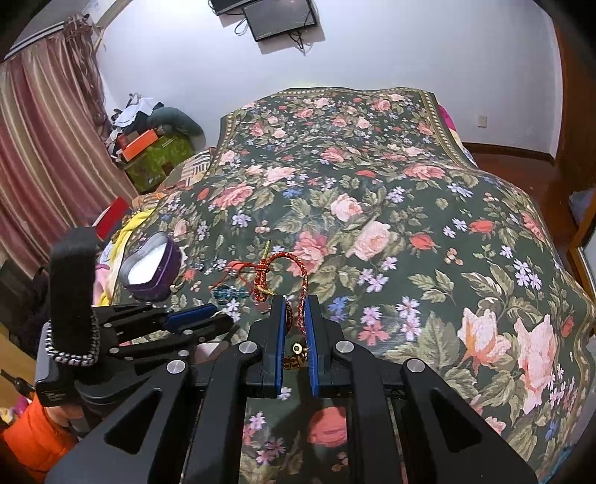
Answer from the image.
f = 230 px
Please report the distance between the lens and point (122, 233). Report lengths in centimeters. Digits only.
51.5
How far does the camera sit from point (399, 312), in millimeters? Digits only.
116
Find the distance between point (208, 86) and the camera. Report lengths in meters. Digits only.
1.283
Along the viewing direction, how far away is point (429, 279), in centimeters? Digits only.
12.1
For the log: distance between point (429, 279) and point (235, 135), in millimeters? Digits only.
685
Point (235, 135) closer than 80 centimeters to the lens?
yes
